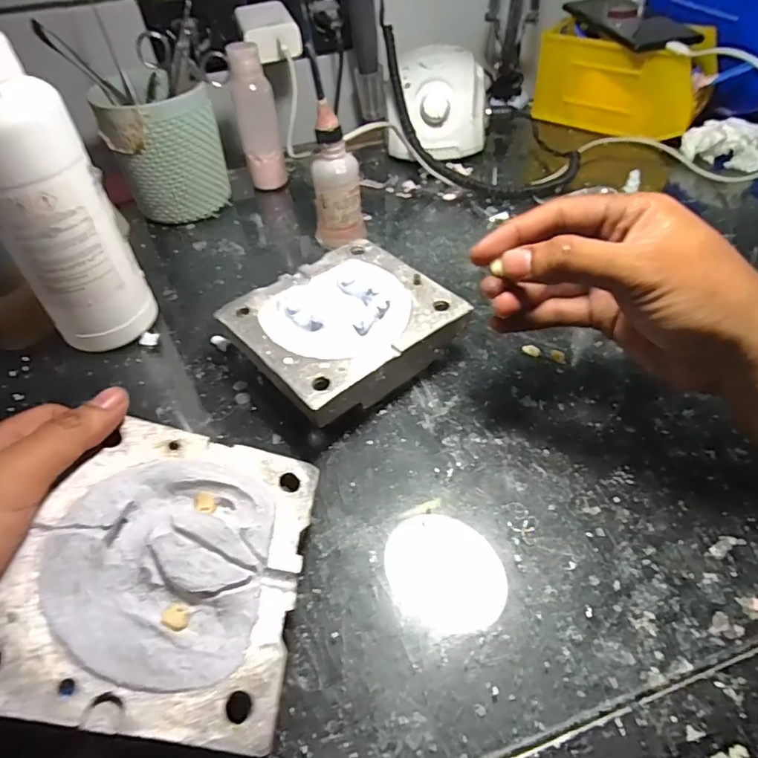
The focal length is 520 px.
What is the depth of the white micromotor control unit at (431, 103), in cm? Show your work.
Edge pixels: (436, 44), (437, 160)
True span ≈ 12.4 cm
Span in pixels = √((437 − 436)² + (160 − 44)²) = 116 px
Distance = focal length × true span ÷ span in pixels = 520 × 12.4 ÷ 116 = 55.6 cm
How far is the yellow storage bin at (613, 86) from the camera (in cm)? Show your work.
Edge pixels: (537, 64), (707, 102)
True span ≈ 19.0 cm
Span in pixels = √((707 − 537)² + (102 − 64)²) = 174 px
Distance = focal length × true span ÷ span in pixels = 520 × 19.0 ÷ 174 = 56.8 cm
